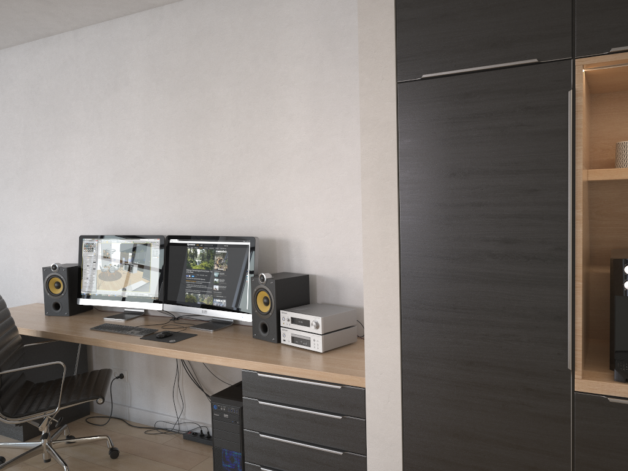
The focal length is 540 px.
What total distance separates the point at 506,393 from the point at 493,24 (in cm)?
128

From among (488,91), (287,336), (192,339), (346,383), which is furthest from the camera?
(192,339)

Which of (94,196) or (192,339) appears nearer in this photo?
(192,339)

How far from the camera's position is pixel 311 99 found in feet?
9.51

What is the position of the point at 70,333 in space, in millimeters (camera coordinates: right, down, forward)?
(-1392, 560, 3112)

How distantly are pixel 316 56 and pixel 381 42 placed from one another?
0.87m

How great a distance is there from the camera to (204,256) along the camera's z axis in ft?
10.3

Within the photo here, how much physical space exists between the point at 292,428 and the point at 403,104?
1.44 meters

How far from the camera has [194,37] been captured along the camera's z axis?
10.7 feet

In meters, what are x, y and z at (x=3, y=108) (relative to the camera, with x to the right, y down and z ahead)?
(-2.41, -0.99, 4.22)

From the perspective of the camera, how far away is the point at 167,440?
3.41 meters

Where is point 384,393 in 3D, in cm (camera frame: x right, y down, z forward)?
(28, 62, 215)

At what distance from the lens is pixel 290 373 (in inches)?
93.1

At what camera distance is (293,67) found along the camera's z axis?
116 inches

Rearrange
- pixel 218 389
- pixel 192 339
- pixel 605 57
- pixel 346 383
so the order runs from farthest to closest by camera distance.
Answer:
pixel 218 389, pixel 192 339, pixel 346 383, pixel 605 57

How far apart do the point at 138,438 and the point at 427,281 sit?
2354 millimetres

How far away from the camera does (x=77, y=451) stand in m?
3.28

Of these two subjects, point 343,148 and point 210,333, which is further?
point 210,333

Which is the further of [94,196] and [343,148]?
[94,196]

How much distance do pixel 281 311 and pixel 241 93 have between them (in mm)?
1280

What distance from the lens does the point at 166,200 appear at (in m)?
3.45

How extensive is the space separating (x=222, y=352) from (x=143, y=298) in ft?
3.33

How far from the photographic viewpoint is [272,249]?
3.08 meters
